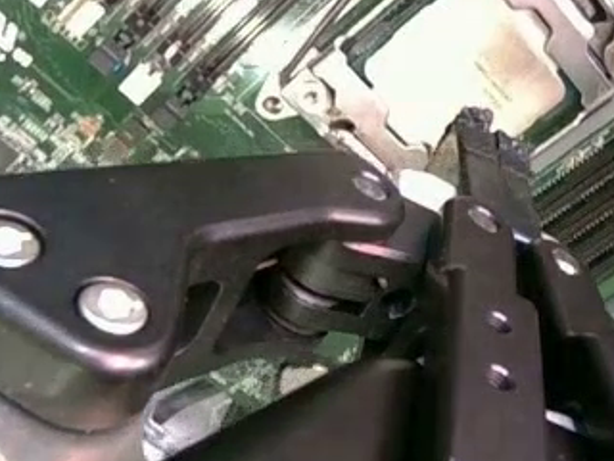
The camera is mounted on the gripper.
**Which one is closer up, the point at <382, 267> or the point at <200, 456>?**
the point at <200, 456>

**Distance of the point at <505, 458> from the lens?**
0.07m

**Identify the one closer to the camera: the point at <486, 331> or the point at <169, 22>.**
the point at <486, 331>

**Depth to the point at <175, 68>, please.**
0.21m

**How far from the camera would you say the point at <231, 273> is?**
0.10m

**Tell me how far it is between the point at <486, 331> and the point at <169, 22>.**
0.15m

